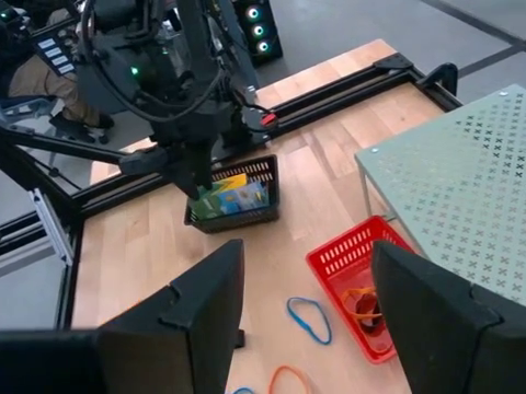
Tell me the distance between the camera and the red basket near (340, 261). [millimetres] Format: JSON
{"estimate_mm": 472}
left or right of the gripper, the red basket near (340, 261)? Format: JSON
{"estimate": "right"}
